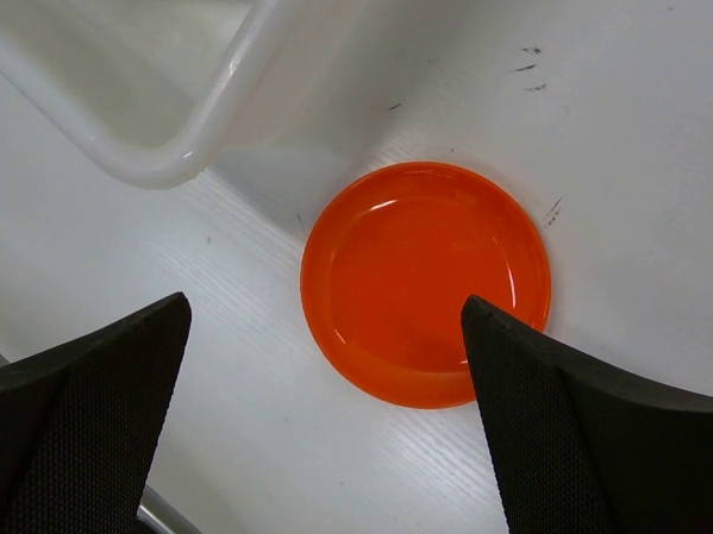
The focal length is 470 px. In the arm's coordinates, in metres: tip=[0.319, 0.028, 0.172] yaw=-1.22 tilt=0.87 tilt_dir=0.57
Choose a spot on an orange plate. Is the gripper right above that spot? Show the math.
Orange plate: at (423, 236)
Where the gripper would land: (396, 269)
Error right in the picture ≈ 0.016 m
Error up in the picture ≈ 0.022 m
Picture right, in the arm's axes = (cos(yaw), sin(yaw)) = (cos(-1.22), sin(-1.22)) = (0.344, -0.939)
Picture up, in the arm's axes = (-sin(yaw), cos(yaw)) = (0.939, 0.344)
Move = error right × picture right + error up × picture up = 0.016 × (0.344, -0.939) + 0.022 × (0.939, 0.344) = (0.026, -0.007) m
Goal = tip + move = (0.319, 0.028) + (0.026, -0.007) = (0.345, 0.021) m
Distance to move = √(0.026² + (-0.007)²) = 0.027 m
Lined up (within 0.02 m)? 0.027 ≥ 0.02, so no
